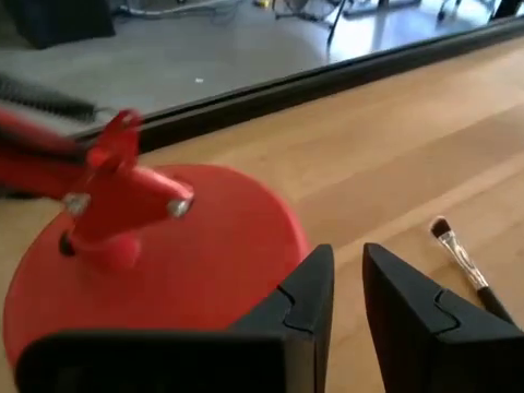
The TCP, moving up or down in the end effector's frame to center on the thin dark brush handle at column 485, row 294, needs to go 7 cm down.
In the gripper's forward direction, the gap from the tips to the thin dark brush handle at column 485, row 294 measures 8 cm.
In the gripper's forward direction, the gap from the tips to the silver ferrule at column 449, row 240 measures 11 cm.
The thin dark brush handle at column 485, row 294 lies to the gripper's right.
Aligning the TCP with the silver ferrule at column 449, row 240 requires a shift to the right.
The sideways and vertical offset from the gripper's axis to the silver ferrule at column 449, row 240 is 8 cm right and 5 cm down.
